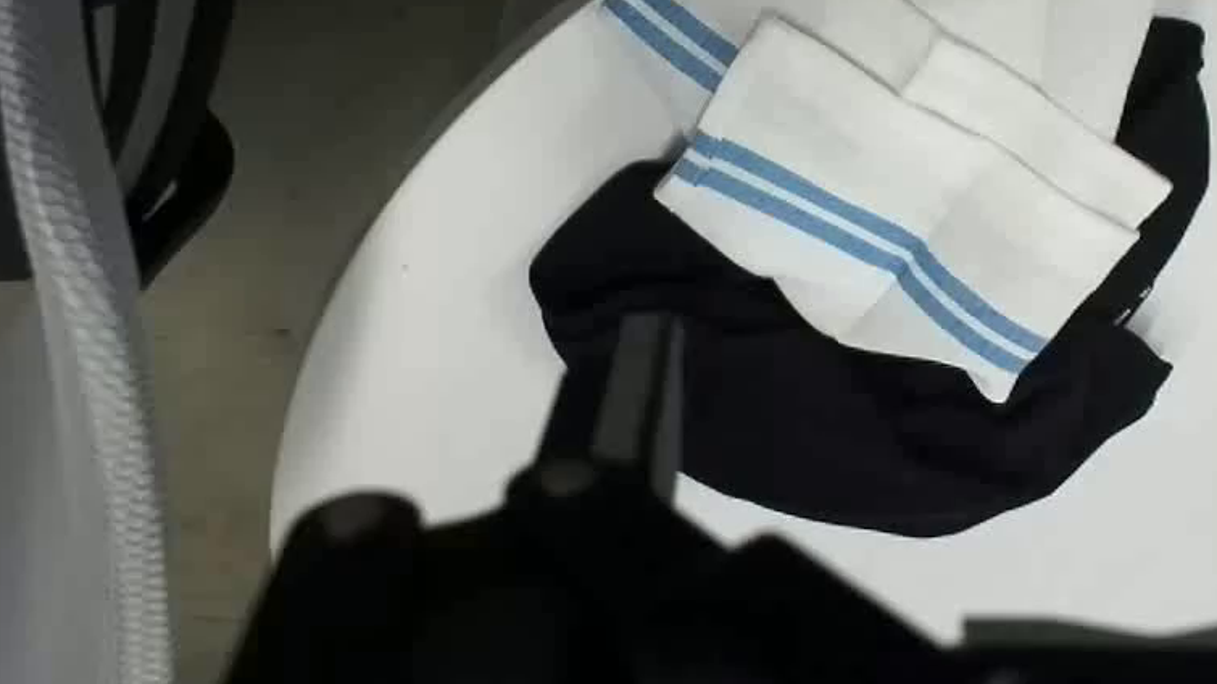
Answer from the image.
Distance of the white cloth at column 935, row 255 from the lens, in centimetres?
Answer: 58.3 centimetres
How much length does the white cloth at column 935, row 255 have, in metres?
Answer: 0.199 metres
